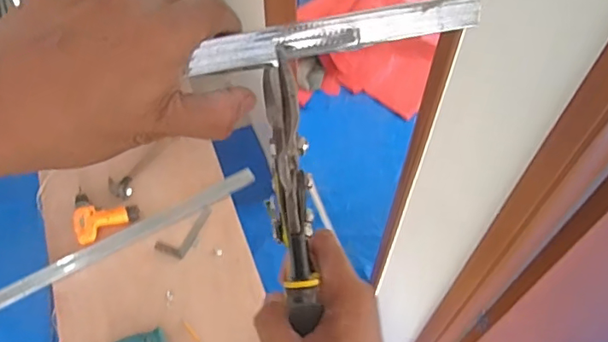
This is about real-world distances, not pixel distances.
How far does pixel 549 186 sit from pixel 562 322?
4.743 ft

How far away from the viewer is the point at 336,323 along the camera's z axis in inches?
12.85

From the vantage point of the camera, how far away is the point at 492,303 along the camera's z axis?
111.1cm

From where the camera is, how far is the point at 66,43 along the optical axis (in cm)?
24.2

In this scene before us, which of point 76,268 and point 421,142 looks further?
point 76,268

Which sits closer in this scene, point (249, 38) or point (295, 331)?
point (249, 38)

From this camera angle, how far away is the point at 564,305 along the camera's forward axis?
1787mm

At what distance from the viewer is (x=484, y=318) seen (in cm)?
116.3

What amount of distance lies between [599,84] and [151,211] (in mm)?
1463

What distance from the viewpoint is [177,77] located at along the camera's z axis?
269 millimetres

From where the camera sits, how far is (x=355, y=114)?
9.370 ft

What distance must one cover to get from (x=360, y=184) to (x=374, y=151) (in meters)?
0.308

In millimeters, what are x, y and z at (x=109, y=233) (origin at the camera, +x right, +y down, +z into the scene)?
(-620, 200, 1646)

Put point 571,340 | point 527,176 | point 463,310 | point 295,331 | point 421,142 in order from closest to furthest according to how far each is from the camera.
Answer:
point 295,331
point 527,176
point 421,142
point 463,310
point 571,340

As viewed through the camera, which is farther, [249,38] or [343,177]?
[343,177]

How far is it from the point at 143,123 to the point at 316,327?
16.7cm

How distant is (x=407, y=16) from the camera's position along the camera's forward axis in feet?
0.953

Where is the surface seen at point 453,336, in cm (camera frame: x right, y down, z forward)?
(35.8, 39.6, 121.2)

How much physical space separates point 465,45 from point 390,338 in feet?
3.100

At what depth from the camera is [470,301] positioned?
3.380 ft

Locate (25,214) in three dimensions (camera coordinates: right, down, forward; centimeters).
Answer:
(-130.2, 20.5, 241.7)

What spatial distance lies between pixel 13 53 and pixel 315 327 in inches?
8.93

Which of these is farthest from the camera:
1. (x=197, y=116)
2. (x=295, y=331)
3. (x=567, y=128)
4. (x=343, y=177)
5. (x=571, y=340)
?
(x=343, y=177)
